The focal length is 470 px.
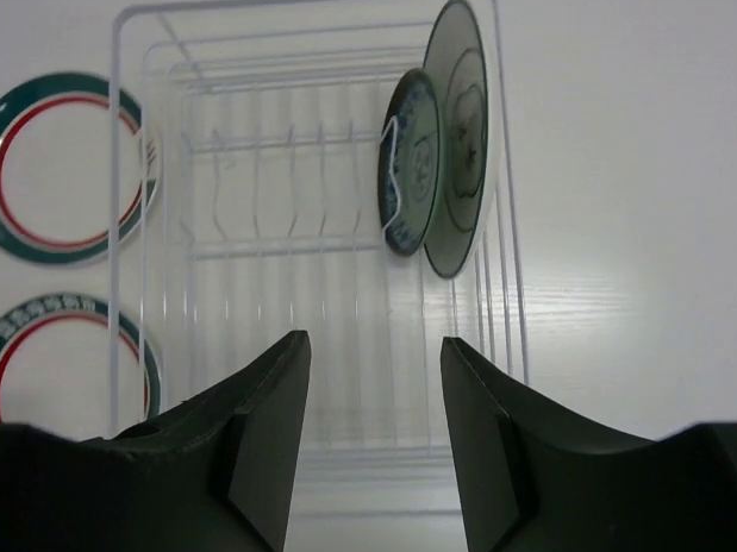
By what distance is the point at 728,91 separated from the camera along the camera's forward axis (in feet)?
1.480

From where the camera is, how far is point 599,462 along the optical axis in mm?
45

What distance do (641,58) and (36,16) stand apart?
2.089 ft

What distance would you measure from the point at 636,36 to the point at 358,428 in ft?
1.573

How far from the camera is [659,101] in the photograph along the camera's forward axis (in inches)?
17.90

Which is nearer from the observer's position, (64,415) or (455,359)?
(455,359)

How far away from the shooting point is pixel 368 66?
0.479 m

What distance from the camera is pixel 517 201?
45.2 cm

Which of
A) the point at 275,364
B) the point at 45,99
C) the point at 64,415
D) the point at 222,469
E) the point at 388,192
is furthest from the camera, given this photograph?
the point at 45,99

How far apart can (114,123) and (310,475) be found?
1.270 feet

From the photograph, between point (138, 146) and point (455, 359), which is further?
point (138, 146)

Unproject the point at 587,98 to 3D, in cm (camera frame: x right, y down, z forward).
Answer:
(21.9, -17.8, 46.0)

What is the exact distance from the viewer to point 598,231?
44.4 cm

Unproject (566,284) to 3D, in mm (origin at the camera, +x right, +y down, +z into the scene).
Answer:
(188, 8, 441)

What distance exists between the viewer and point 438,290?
0.449m

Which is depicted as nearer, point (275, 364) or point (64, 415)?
point (275, 364)

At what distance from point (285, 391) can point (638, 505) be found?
8.4cm

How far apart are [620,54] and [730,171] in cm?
15.8

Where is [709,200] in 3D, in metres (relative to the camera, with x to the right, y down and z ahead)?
(0.329, -0.073, 0.440)

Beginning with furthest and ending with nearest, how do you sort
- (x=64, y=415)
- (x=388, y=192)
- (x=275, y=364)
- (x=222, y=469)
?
1. (x=64, y=415)
2. (x=388, y=192)
3. (x=275, y=364)
4. (x=222, y=469)

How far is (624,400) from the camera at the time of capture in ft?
1.397

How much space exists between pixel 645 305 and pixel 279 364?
1.404ft

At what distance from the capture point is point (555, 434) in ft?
0.231
